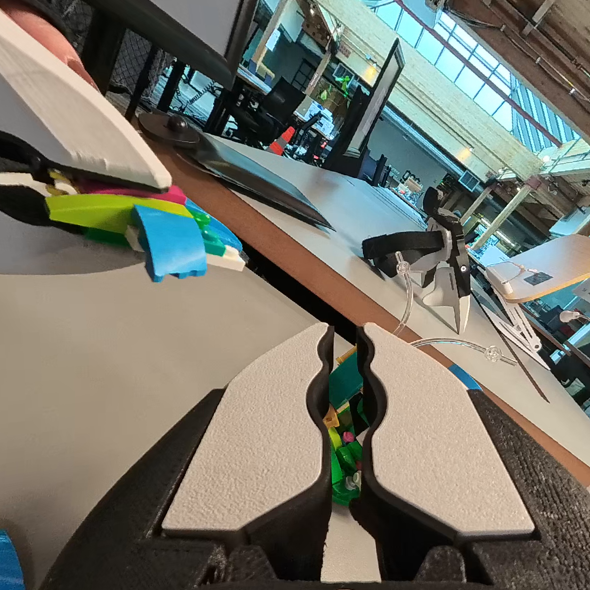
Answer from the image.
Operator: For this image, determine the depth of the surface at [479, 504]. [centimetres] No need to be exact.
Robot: 6
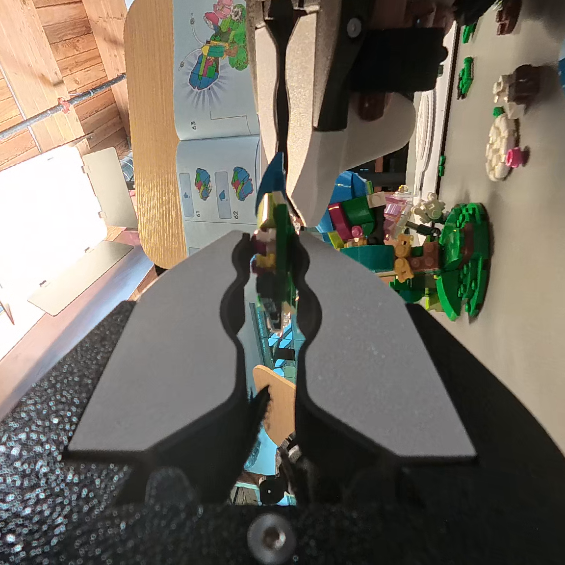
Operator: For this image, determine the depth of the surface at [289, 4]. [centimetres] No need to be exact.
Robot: 17
